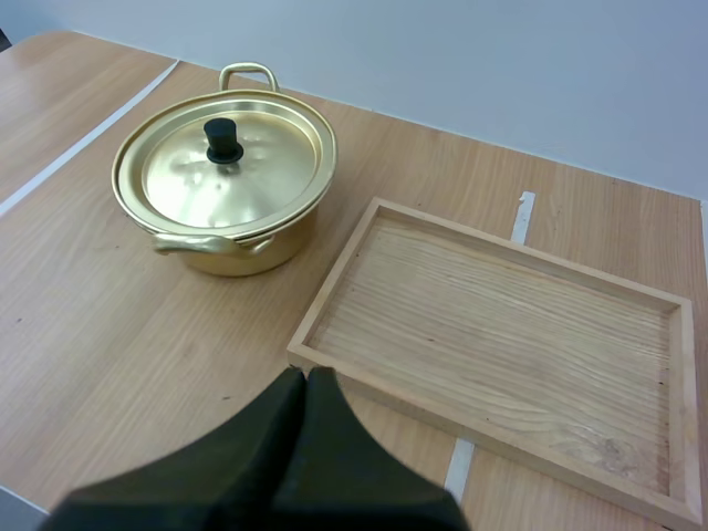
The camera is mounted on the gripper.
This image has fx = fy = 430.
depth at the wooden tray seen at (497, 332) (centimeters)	31.9
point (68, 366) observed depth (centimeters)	30.5
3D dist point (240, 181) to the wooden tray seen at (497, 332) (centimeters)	21.9
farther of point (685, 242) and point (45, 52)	point (45, 52)
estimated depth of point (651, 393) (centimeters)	29.4
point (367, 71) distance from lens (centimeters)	45.2
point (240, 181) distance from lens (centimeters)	31.0
